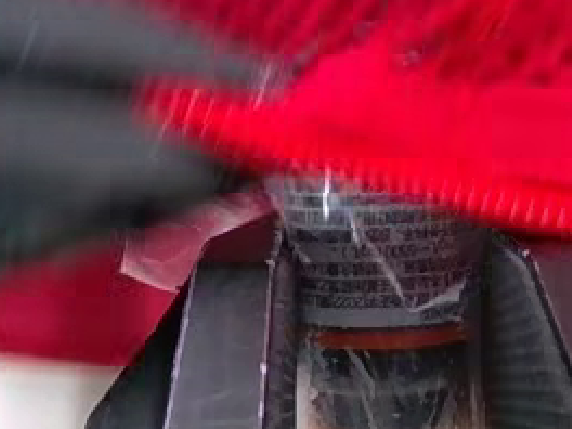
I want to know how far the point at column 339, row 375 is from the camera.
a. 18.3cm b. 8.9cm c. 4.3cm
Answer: b
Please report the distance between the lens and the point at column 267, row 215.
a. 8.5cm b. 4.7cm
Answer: a
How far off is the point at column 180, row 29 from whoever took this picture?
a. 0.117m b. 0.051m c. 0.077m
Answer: c
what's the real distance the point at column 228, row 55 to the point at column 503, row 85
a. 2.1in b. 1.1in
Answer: b
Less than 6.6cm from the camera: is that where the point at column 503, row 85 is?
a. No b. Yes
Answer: a
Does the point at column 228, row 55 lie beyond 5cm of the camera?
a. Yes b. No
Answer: a
